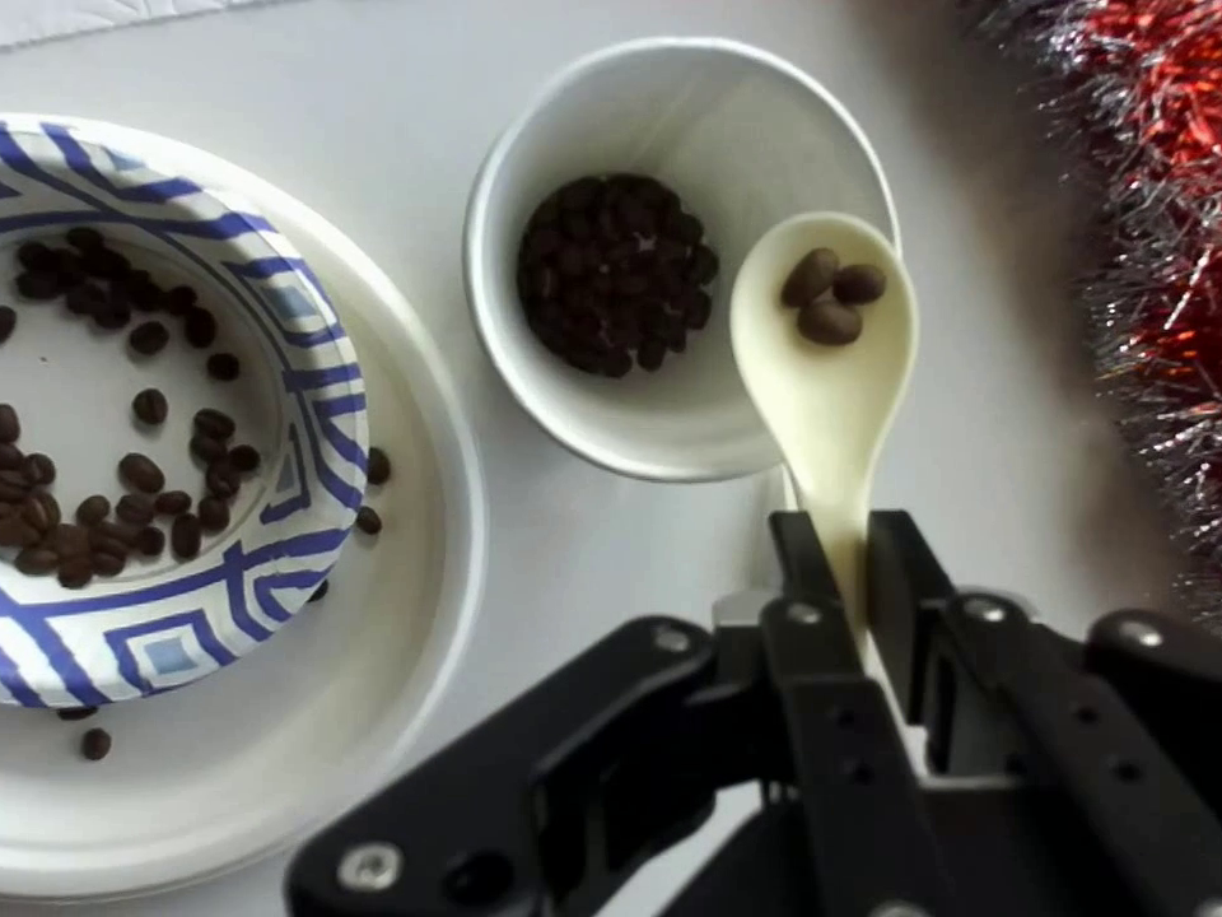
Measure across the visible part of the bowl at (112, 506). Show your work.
Physical span ≈ 14.3 cm
Edge pixels: (112, 145), (112, 702)
Span in the image = 702 − 145 = 557 px
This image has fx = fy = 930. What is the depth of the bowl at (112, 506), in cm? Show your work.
Depth = focal length × physical span / span in the image = 930 × 14.3 / 557 = 23.9 cm
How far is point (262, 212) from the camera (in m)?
0.27
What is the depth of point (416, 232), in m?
0.28
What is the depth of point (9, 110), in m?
0.25
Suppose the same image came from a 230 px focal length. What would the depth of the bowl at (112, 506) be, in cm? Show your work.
Depth = focal length × physical span / span in the image = 230 × 14.3 / 557 = 5.9 cm
